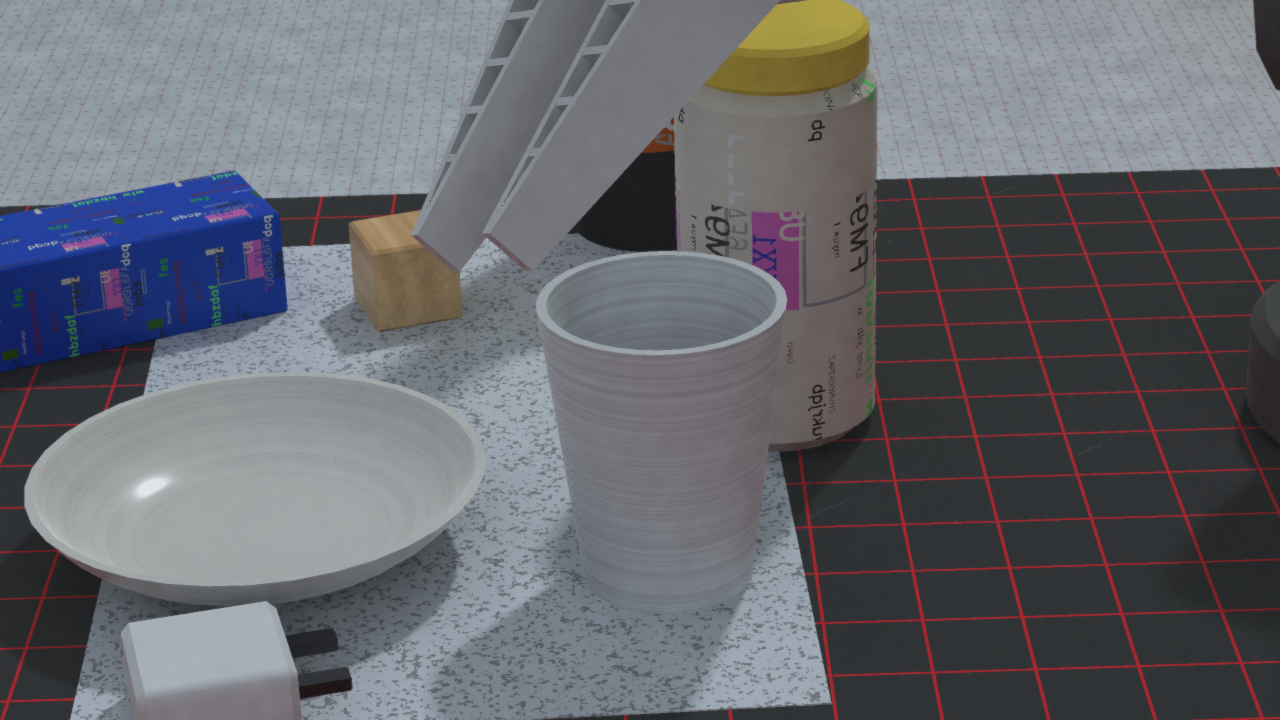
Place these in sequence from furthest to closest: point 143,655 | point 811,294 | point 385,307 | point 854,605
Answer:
point 385,307, point 811,294, point 854,605, point 143,655

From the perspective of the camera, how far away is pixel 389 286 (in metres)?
1.04

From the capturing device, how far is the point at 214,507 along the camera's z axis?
0.92 meters

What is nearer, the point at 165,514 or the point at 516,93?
the point at 516,93

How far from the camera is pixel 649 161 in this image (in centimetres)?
108.8

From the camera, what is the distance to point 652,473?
2.742 feet

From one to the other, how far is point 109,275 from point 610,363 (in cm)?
27.4

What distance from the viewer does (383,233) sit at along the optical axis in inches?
41.17

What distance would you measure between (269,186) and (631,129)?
3.00 m

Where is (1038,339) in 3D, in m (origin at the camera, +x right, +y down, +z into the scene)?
(0.139, -0.007, 1.026)

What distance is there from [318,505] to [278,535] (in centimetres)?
2.2

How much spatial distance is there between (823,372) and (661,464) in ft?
0.39

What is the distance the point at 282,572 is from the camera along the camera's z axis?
883mm

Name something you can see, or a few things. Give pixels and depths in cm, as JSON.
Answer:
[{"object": "cup", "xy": [664, 420], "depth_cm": 82.6}, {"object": "jar", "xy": [795, 201], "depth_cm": 91.0}]

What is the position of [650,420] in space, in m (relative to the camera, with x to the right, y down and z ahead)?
(0.003, 0.017, 0.826)

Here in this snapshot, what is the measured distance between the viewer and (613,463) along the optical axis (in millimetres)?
838

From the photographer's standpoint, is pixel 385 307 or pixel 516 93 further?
pixel 385 307

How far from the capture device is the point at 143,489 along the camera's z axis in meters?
0.93
